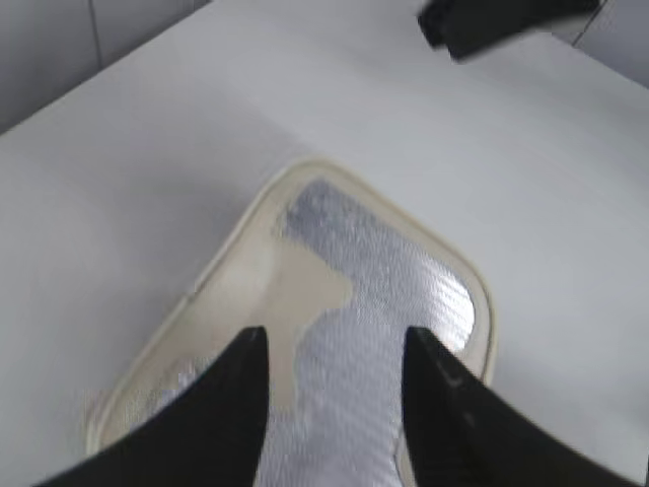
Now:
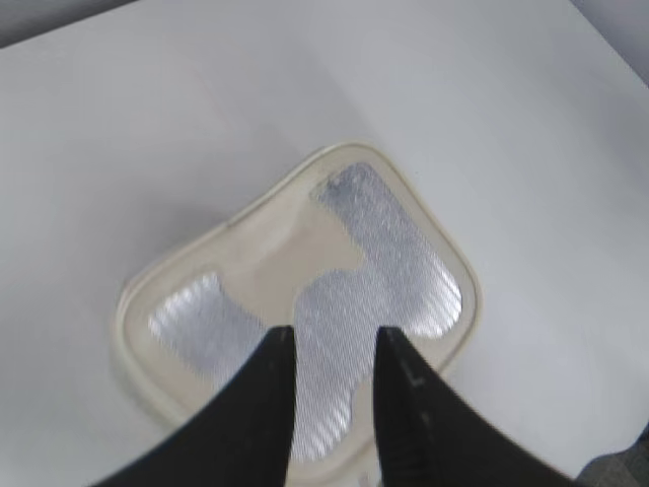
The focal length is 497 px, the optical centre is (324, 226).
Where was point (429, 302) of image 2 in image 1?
[438, 313]
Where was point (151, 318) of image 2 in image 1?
hidden
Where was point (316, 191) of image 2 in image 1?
[277, 226]
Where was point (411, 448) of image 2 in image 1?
on the gripper
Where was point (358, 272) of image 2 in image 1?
[351, 304]
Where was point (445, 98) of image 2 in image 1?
[373, 99]
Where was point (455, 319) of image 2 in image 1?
[472, 321]
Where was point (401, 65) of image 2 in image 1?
[319, 78]
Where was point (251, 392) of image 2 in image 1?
on the gripper
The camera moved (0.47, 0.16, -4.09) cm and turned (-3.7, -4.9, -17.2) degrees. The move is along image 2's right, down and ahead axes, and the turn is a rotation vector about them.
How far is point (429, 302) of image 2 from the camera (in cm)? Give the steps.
Match in image 1: (438, 313)
Lens distortion: small
Corrected for the turn = (438, 313) rotated by (3.7, 4.9, 17.2) degrees = (455, 319)
Disparity in x = 455 - 429 = 26 px
Pixels from centre = 455 - 324 = 131 px
Depth = (focal length × move right - pixels from centre × move ahead) / disparity = (497 × 0.47 - 131 × (-4.09)) / 26 = (233.59 - (-535.79)) / 26 = 769.38 / 26 = 29.6 cm
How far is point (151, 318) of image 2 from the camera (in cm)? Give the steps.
Match in image 1: hidden, so can't triangulate
Depth by eye ≈ 24.2 cm
